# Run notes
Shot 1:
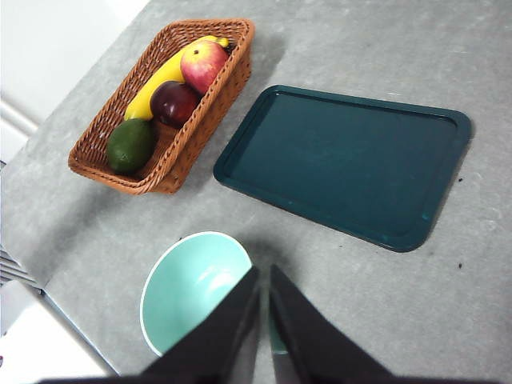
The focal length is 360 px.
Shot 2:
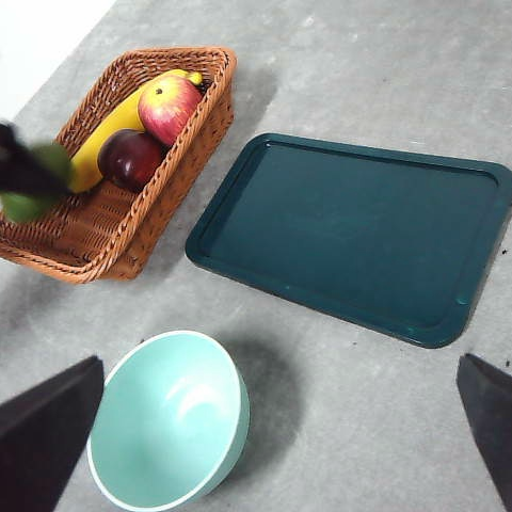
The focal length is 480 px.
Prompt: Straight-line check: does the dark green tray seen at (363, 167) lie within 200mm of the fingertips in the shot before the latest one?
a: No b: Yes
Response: a: No

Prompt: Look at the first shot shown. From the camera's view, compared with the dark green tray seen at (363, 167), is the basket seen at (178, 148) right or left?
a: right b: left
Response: b: left

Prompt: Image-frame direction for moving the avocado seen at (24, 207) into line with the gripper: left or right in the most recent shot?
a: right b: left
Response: a: right

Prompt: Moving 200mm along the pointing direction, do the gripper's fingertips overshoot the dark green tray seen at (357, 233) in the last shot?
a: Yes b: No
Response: b: No

